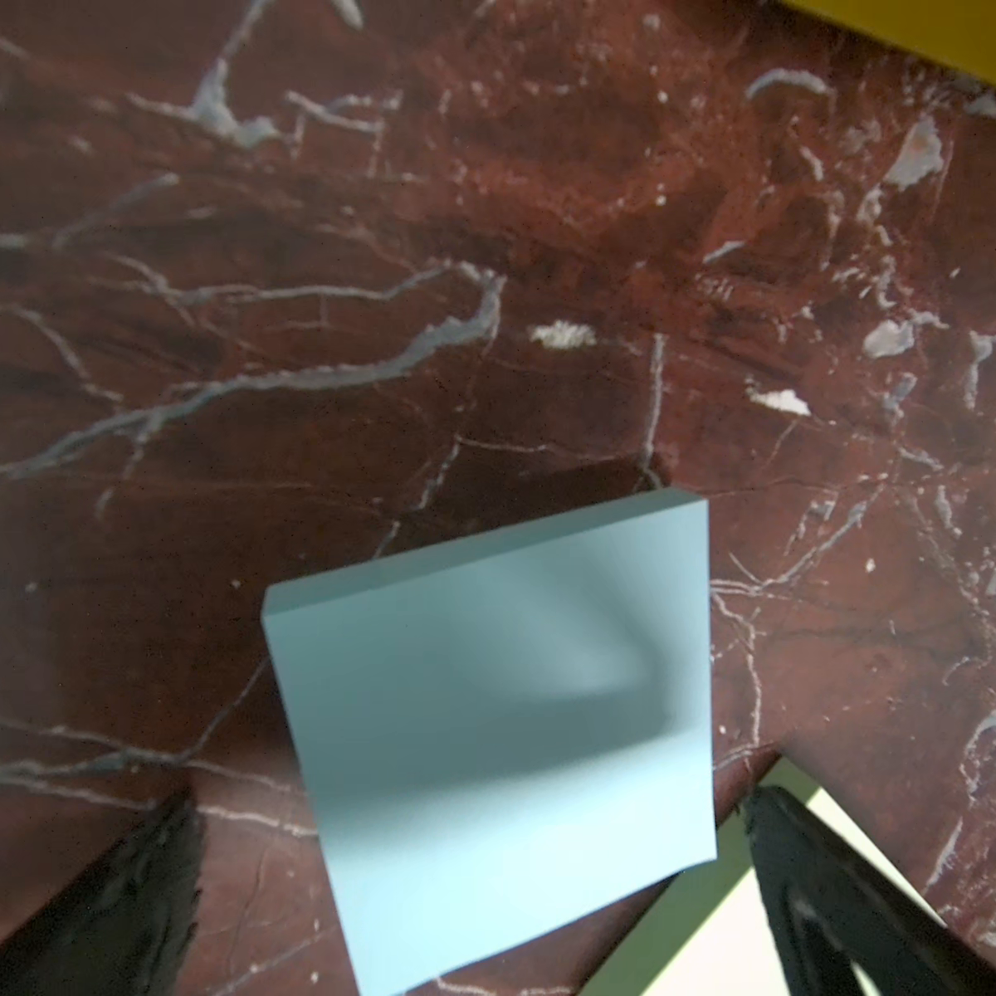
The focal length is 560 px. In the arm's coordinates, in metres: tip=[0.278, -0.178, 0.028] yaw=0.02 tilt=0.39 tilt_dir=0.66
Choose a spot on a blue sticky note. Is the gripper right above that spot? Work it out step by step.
Blue sticky note: at (495, 666)
Spot straight below the gripper: (472, 806)
Gap right in the image ≈ 0.004 m
Gap up in the image ≈ 0.025 m
Image right, in the arm's axes = (cos(yaw), sin(yaw)) = (cos(0.02), sin(0.02)) = (1.000, 0.020)
Image up, in the arm's axes = (-sin(yaw), cos(yaw)) = (-0.020, 1.000)
Move = gap right × image right + gap up × image up = 0.004 × (1.000, 0.020) + 0.025 × (-0.020, 1.000) = (0.004, 0.025) m
Target = tip + move = (0.278, -0.178) + (0.004, 0.025) = (0.282, -0.153) m
Distance to move = √(0.004² + 0.025²) = 0.025 m
Lined up (within 0.02 m)? 0.025 ≥ 0.02, so no
